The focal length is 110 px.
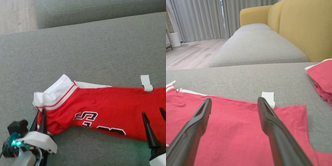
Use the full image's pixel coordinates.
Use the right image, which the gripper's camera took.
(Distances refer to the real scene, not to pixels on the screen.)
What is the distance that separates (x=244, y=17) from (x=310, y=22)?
7.132 feet

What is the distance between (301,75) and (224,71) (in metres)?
0.23

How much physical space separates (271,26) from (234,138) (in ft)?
6.67

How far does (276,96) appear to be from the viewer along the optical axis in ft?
0.82

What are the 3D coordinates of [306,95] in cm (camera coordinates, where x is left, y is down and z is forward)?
(-11.9, 2.8, 25.2)

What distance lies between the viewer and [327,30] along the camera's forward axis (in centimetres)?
53.9

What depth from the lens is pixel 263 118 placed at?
0.279 ft

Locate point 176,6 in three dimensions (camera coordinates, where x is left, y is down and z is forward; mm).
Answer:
(2084, -2246, 3127)

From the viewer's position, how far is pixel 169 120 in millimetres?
150

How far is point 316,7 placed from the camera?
0.62 m

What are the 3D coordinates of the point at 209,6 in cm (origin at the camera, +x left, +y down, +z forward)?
(109.0, -213.7, 316.9)

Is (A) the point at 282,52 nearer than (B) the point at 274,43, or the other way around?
(A) the point at 282,52

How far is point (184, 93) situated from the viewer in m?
0.23

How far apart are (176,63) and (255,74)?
1.85 meters

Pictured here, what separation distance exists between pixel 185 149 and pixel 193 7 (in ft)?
13.49

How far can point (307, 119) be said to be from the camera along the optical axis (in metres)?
0.19

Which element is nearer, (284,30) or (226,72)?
(226,72)

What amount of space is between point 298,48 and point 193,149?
2.469 feet

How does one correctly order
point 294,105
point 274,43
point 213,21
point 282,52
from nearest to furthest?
point 294,105 → point 282,52 → point 274,43 → point 213,21

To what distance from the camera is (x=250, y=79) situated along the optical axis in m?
0.32

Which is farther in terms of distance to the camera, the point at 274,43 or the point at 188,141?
the point at 274,43

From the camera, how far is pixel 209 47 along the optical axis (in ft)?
8.36

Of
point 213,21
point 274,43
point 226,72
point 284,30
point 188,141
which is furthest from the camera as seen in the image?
point 213,21
